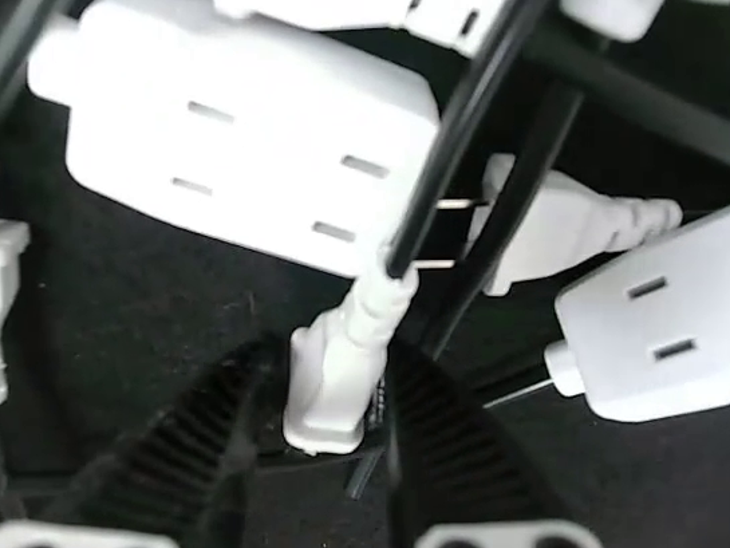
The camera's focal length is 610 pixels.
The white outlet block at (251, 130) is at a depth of 8 centimeters.
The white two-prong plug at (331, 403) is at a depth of 12 centimeters.
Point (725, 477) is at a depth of 18 centimeters.
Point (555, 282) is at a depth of 13 centimeters.
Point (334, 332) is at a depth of 11 centimeters.
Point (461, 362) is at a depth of 14 centimeters.
